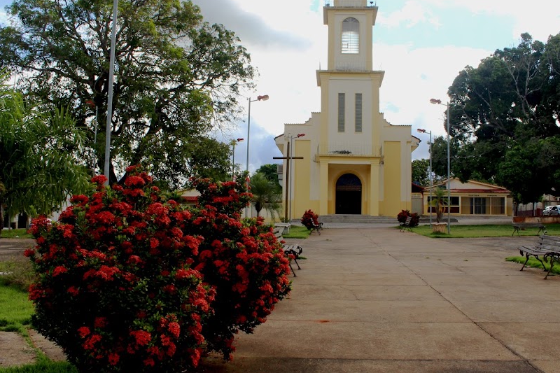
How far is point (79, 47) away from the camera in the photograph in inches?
894

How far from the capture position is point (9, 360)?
5337 millimetres

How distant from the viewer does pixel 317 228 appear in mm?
27495

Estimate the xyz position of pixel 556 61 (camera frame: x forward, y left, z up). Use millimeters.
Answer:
(35621, -18747, 8435)

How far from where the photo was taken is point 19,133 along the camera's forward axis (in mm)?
9879

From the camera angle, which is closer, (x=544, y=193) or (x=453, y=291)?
(x=453, y=291)

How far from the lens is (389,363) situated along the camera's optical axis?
516cm

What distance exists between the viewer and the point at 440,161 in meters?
42.0

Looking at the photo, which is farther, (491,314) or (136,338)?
(491,314)

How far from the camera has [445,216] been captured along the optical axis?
48.0m

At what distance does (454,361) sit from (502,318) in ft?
7.50

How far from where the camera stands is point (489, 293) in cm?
917

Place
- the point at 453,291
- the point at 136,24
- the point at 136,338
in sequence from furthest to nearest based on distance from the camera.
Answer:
1. the point at 136,24
2. the point at 453,291
3. the point at 136,338

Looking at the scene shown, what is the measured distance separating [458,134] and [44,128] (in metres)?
38.1

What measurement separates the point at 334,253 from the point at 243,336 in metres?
10.6

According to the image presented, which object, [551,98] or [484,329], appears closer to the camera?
[484,329]

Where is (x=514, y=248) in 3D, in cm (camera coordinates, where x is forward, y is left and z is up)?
(1778, -785, -208)

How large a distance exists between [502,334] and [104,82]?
21271 millimetres

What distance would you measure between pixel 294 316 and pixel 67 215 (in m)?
3.95

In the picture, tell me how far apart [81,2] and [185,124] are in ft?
20.5

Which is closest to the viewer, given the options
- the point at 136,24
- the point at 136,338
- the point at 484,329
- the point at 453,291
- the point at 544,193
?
the point at 136,338

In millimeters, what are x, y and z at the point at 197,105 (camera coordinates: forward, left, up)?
(22957, 3486, 3428)

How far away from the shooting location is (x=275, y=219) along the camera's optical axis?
33735 mm
